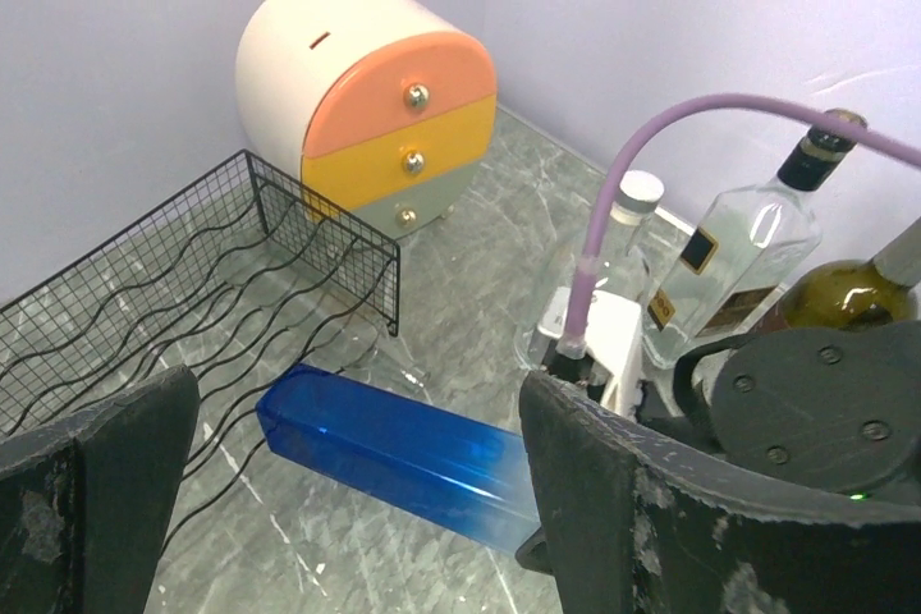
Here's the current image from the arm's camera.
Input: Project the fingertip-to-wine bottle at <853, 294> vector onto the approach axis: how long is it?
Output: approx. 17 cm
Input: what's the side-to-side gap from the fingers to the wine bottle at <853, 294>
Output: right: 33 cm
